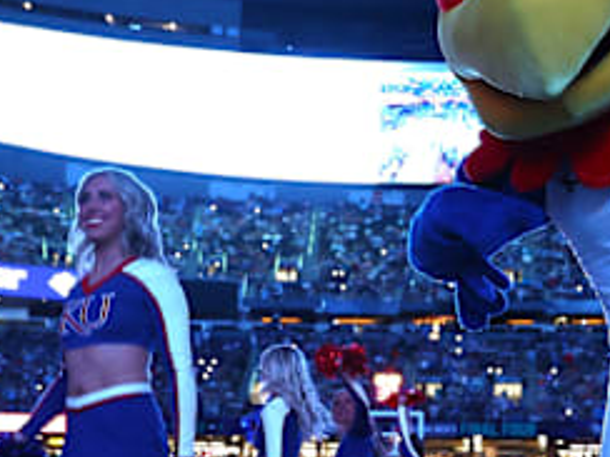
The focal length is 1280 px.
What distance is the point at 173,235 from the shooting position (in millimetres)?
38823

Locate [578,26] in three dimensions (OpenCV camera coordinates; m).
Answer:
(0.52, -0.39, 2.42)

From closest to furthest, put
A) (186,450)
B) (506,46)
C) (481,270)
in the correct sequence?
(506,46) → (481,270) → (186,450)

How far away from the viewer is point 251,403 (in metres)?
33.7

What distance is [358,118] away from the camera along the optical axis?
40161 mm

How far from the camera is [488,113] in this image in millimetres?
2692

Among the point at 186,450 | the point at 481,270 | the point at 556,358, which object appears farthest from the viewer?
the point at 556,358

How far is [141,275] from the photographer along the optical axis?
4218 mm

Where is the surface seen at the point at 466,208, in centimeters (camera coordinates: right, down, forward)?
(37, -5, 293)

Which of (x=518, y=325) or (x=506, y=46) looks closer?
(x=506, y=46)

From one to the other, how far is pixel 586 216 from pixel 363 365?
178 inches

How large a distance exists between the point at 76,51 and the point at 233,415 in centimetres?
1289

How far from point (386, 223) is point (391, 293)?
3.37 meters

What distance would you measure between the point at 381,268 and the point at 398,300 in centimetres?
148

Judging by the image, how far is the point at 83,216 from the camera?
429 centimetres

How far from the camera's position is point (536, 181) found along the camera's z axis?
2.78m

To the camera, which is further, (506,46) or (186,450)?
(186,450)

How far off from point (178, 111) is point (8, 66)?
497 centimetres

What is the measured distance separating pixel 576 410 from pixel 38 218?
16.2 meters

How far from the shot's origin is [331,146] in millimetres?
40824

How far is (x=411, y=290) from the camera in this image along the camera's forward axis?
37.4 meters

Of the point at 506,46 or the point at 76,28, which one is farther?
the point at 76,28

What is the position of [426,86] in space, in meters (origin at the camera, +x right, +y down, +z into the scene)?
(3.73, -4.39, 39.36)
